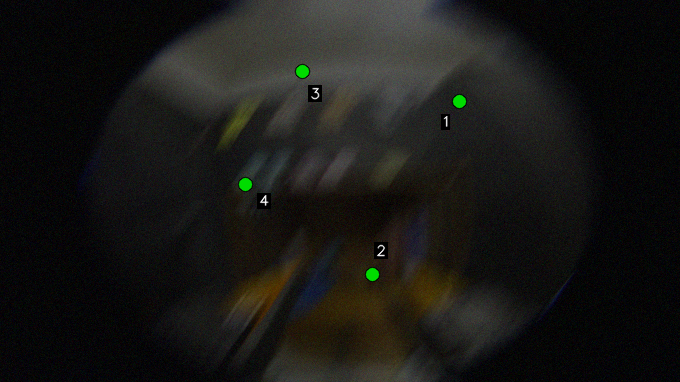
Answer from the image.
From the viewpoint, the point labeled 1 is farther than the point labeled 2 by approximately 258 mm.
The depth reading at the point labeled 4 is 385 mm.
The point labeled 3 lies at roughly 1245 mm from the camera.
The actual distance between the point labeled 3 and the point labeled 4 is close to 1665 mm.
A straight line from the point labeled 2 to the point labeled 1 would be 1352 mm long.
